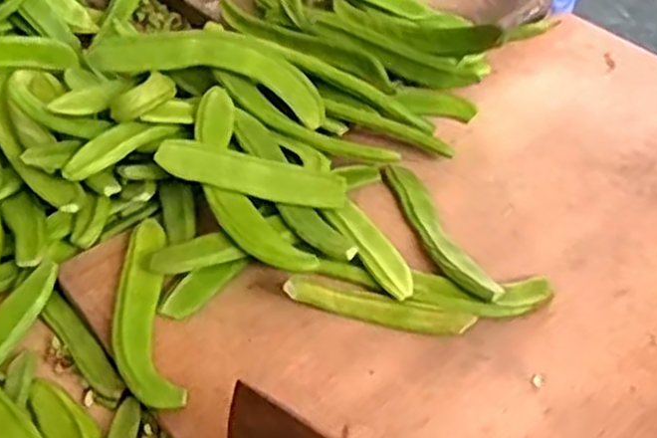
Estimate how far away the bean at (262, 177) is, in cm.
64.6
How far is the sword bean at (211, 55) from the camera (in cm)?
72.1
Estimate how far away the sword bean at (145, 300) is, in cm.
60.9
